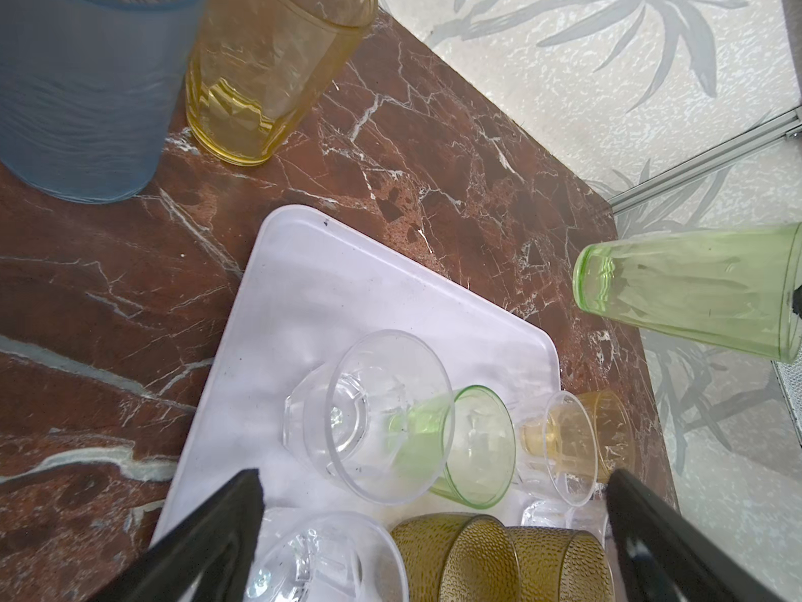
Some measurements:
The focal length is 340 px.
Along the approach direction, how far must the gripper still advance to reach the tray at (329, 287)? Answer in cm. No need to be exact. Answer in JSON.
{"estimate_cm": 19}
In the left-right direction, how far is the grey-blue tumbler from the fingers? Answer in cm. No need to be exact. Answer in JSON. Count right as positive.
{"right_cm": -13}
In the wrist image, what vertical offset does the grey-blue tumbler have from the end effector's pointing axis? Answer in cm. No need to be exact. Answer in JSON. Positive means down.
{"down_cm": -10}
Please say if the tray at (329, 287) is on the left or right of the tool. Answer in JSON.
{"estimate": "left"}
